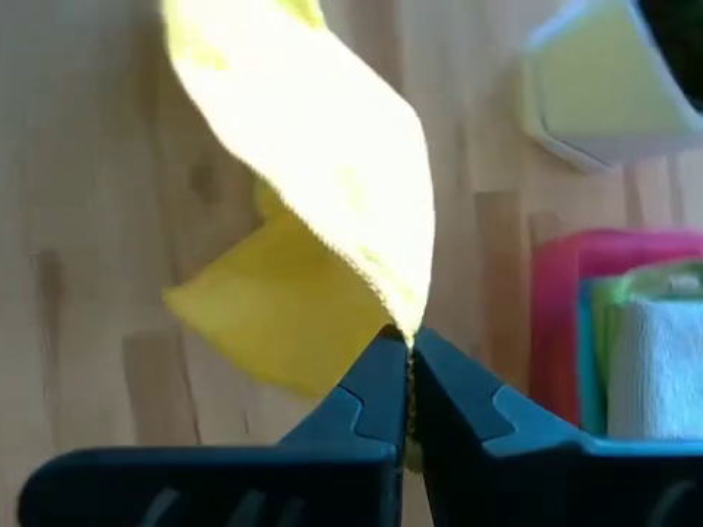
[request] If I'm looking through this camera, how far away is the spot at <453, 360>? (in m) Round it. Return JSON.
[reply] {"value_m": 0.08}
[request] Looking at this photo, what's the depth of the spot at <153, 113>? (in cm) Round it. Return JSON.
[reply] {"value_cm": 33}
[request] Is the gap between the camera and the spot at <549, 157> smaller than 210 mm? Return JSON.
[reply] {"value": false}
